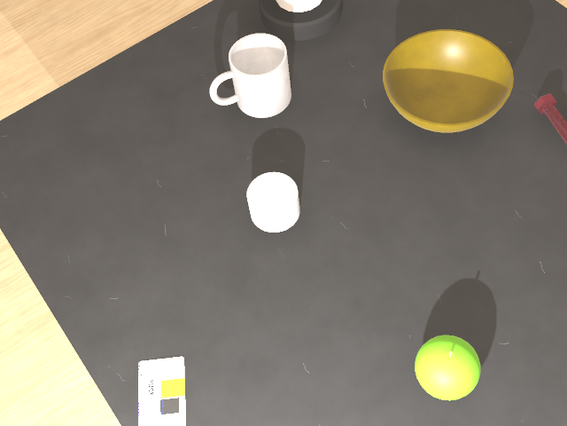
Question: What's the z-distance of the bolt located at (558, 122) from the camera in cm? Digits only.
Answer: 103.4

Question: Does the bowl located at (447, 80) sit beyond the 200 centimeters mark from the camera?
Answer: no

Question: Find the depth of the mug located at (257, 89). (in cm) Digits only.
Answer: 105.2

Question: Determine whether the cylinder located at (273, 201) is positioned at a distance of less than 40 centimeters from the camera.
Answer: no

